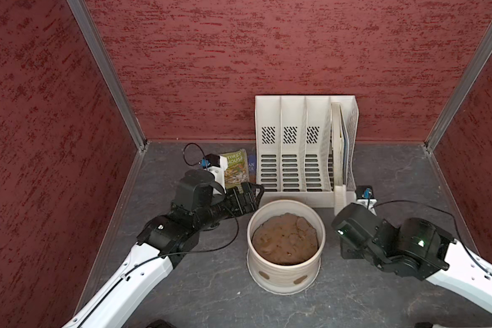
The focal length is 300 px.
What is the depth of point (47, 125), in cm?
75.5
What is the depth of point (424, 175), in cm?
114.7
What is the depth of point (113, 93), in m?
1.06
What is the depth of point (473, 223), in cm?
102.4
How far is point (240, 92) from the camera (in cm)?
109.1
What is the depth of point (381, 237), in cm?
49.7
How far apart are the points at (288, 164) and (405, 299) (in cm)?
58.7
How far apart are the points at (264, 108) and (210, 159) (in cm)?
42.7
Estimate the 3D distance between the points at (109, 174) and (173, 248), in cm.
69.2
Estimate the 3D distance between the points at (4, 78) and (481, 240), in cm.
135.2
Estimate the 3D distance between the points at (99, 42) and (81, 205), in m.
0.50
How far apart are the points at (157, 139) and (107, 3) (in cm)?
53.0
